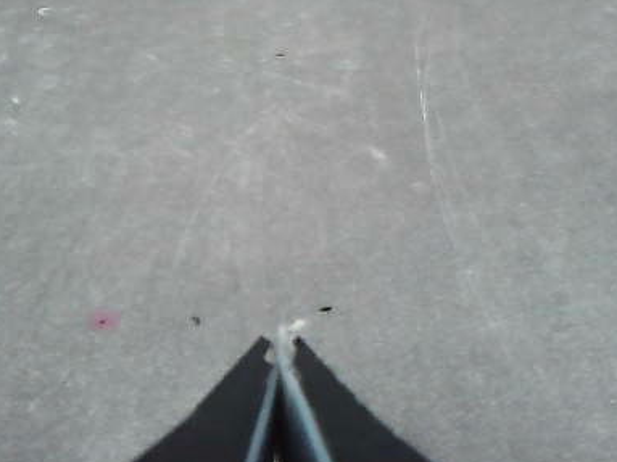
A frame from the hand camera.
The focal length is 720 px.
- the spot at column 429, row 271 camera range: 0.32 metres.
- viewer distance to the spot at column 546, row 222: 0.35 metres.
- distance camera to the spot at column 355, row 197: 0.36 metres.
